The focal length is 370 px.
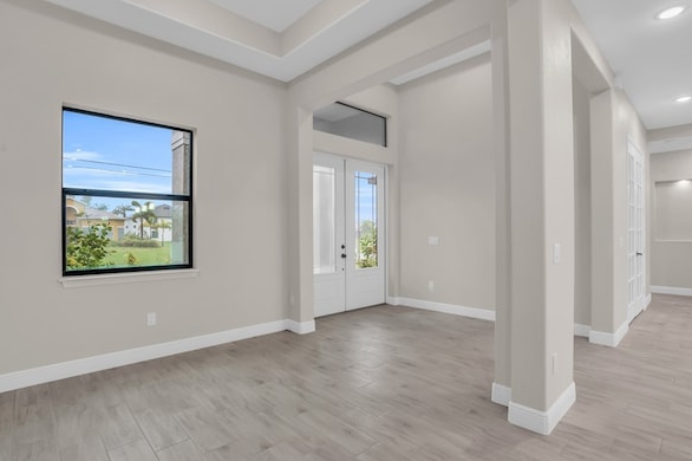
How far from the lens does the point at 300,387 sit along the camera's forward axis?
9.95 ft

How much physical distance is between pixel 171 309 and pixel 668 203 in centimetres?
909

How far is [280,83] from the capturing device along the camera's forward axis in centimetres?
476

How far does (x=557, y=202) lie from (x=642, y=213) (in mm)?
4660

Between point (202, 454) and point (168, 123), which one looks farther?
point (168, 123)

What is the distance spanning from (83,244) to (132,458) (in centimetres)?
211

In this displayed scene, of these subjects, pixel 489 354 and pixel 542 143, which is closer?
pixel 542 143

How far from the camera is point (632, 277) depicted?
5055 millimetres

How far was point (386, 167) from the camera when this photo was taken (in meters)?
6.28

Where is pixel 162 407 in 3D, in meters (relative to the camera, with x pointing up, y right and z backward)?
(-1.27, -1.32, -2.70)

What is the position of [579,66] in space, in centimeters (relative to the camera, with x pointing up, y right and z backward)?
(152, 217, -345)

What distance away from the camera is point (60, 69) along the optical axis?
10.6 feet

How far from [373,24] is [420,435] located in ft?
10.9

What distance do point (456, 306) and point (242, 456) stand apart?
4053 millimetres

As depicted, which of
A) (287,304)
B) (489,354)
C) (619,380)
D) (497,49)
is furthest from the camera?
(287,304)

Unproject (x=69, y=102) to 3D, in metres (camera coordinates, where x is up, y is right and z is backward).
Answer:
(1.11, -2.39, -3.27)

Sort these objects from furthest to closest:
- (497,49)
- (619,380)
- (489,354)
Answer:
(489,354), (619,380), (497,49)

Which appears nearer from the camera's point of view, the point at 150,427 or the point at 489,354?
the point at 150,427

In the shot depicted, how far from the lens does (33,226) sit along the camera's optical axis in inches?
121

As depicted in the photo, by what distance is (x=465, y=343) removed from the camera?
4.13m

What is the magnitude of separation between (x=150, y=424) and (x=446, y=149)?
4.89m

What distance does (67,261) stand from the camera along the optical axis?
331 cm

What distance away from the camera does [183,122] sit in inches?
155
